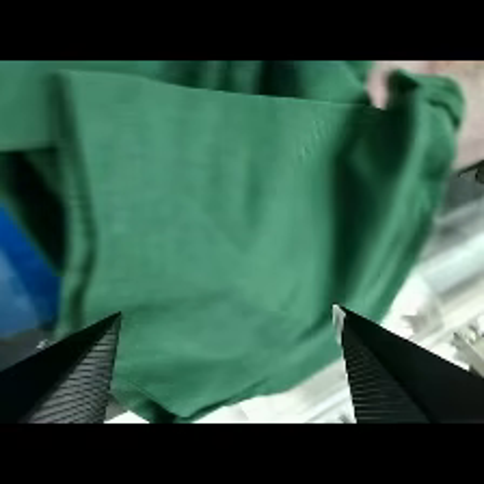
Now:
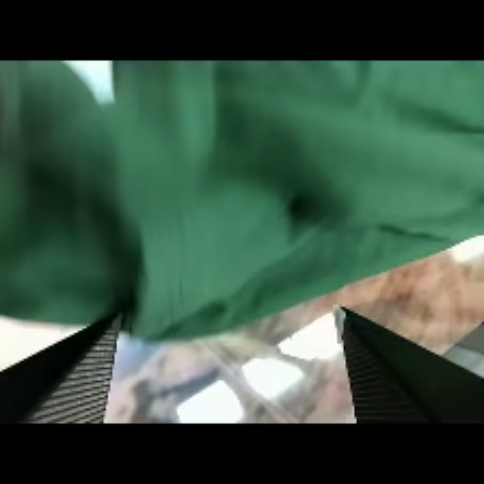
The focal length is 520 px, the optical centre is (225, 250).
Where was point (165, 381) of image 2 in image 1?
out of view
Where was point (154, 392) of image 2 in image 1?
out of view
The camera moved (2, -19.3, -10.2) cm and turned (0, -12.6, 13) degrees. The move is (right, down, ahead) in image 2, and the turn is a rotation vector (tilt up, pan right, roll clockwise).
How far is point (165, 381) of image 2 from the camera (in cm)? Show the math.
In image 1: out of view, so can't triangulate
Depth by eye ≈ 31.5 cm
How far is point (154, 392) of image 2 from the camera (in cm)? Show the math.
In image 1: out of view, so can't triangulate
Depth by eye ≈ 31.3 cm
